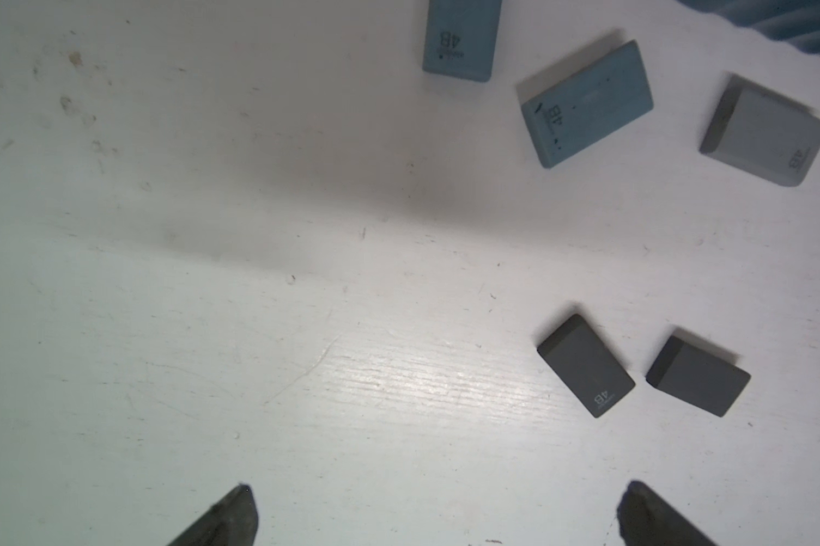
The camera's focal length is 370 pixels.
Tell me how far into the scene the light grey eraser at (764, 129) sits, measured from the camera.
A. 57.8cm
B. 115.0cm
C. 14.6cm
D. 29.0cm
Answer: C
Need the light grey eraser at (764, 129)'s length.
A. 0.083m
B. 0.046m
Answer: B
